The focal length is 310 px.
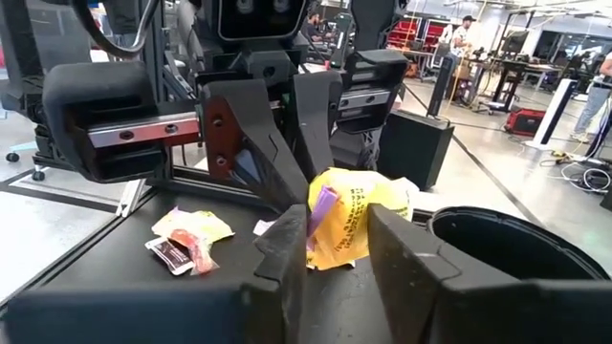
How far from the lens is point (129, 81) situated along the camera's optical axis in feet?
0.45

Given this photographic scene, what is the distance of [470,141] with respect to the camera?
3918 millimetres

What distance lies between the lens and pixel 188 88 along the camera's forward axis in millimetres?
526

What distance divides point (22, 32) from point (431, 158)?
235.7cm

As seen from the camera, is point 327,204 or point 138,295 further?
point 327,204

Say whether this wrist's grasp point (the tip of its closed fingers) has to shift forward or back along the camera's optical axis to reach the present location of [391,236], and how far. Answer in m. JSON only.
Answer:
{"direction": "back", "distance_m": 0.027}

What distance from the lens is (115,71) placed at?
0.14 meters

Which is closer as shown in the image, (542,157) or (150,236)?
(150,236)

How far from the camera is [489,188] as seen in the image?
273.7cm

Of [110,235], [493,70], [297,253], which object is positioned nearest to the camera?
[297,253]

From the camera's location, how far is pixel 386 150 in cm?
256.8

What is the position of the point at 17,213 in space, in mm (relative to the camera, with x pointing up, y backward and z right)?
(-237, -1708, -1584)

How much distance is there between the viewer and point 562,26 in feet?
12.83

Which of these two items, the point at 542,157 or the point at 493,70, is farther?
the point at 493,70

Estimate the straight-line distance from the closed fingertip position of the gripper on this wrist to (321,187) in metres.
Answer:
0.01

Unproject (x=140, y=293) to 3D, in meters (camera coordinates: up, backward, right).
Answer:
(-0.014, -0.035, -0.019)

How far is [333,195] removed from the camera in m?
0.11

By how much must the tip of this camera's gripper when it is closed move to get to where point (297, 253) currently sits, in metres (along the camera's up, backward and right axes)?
(-0.002, 0.031, -0.012)

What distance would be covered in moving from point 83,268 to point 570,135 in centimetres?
512.5

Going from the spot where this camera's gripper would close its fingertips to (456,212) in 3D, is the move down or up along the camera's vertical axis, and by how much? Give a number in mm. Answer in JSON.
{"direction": "down", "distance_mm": 35}

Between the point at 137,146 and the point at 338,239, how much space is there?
0.366 ft

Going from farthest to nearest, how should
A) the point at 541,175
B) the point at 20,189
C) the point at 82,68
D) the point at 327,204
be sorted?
the point at 541,175
the point at 20,189
the point at 82,68
the point at 327,204

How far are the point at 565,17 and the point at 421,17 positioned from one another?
171.6cm

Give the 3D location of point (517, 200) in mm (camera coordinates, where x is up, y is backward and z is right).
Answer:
(-248, -2607, 1810)

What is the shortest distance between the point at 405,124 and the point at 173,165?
2.11 metres

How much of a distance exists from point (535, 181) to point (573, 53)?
2.16 meters

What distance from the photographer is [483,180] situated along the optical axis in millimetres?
2894
